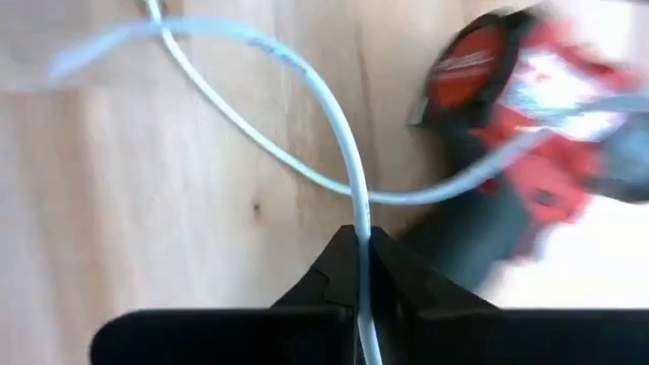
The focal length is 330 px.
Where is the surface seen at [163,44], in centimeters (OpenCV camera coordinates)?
(-8.6, -7.1, 16.6)

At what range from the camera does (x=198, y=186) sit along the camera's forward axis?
175mm

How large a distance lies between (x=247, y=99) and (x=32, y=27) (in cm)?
10.6

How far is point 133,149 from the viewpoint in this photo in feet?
0.553

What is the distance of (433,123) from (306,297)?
0.126m

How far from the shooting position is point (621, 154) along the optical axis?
6.01 inches

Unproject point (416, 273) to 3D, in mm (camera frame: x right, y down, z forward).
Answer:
(18, 19, 71)

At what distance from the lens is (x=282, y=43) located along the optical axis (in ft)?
0.572

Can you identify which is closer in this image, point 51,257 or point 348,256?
point 348,256

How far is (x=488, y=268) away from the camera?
0.154m

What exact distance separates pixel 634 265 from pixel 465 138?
18.1 centimetres

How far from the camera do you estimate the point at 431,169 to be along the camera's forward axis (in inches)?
7.60

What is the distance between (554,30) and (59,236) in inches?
9.88

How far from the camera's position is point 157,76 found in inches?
6.58

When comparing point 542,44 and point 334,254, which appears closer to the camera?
point 334,254

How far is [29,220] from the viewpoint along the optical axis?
16.5 centimetres

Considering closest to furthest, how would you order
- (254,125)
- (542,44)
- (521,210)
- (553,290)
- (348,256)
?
(348,256) → (542,44) → (521,210) → (254,125) → (553,290)
